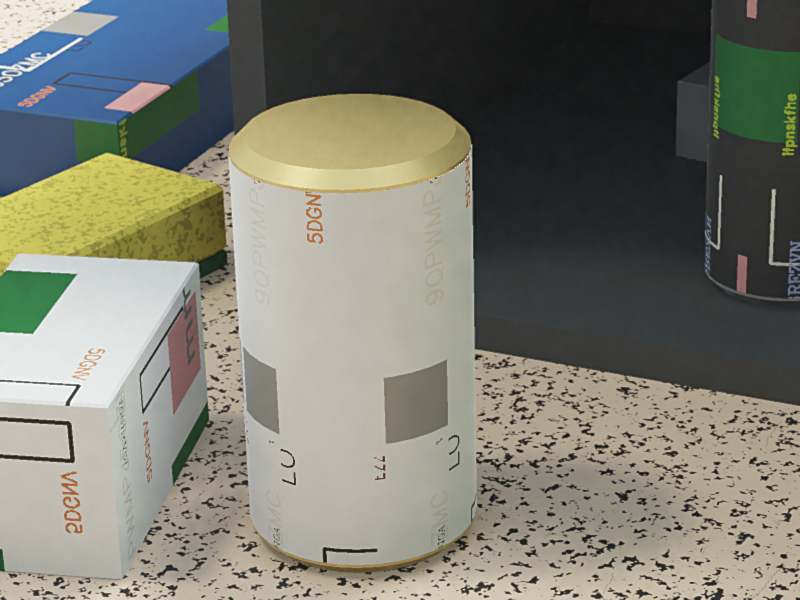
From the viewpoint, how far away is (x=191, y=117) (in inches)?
37.63

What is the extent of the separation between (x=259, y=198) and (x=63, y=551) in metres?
0.120

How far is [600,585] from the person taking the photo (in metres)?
0.662

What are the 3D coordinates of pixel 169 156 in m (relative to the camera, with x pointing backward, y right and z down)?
(-0.943, -0.091, -0.057)

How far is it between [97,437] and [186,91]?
0.321 meters

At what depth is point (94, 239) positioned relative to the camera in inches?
31.98

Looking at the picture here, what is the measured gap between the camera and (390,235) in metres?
0.625

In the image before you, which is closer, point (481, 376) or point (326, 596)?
point (326, 596)

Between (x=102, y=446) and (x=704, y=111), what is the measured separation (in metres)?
0.340

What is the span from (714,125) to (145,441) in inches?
8.83

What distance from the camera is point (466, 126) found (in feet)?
3.137

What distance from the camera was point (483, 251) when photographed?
2.762 feet

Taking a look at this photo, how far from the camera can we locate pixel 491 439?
0.741 metres

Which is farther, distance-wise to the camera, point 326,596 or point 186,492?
point 186,492

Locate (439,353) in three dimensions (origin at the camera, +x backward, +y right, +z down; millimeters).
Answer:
(-648, 11, 15)

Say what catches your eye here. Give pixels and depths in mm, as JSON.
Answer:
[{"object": "box", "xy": [94, 406], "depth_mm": 648}]

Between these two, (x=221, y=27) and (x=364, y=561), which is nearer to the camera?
(x=364, y=561)

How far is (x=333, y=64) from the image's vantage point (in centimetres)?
83.8
